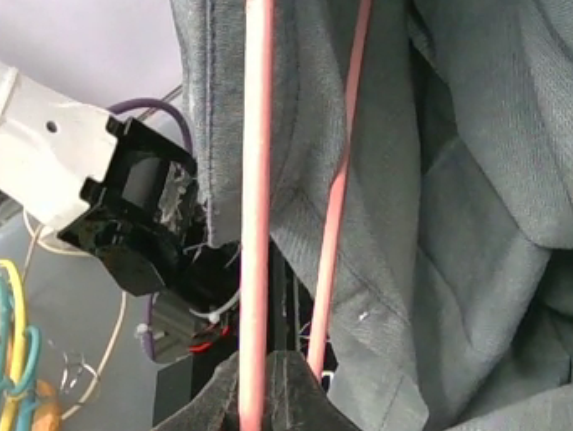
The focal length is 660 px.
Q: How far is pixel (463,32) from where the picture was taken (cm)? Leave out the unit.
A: 23.0
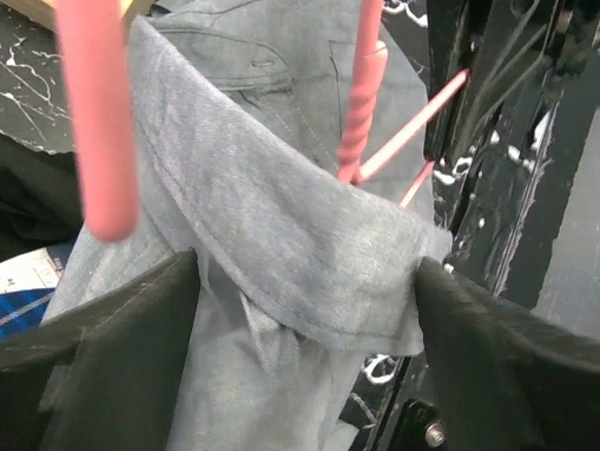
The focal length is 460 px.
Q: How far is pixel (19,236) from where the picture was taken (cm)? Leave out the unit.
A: 27.2
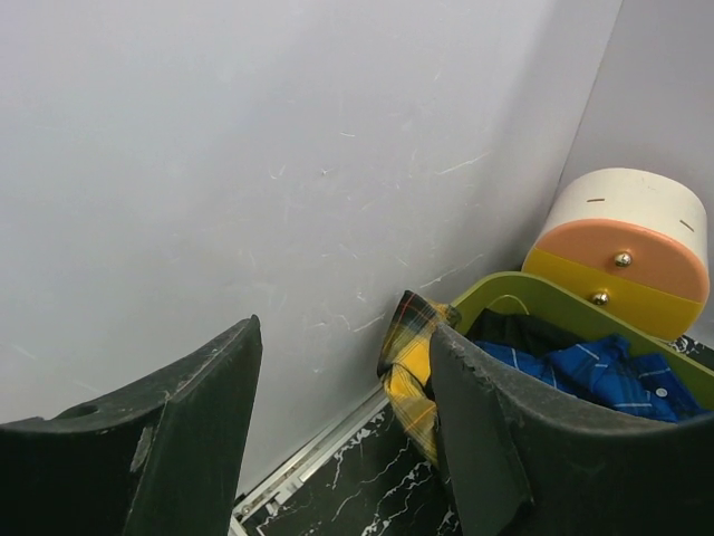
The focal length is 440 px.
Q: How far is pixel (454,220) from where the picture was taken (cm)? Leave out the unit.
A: 59.6
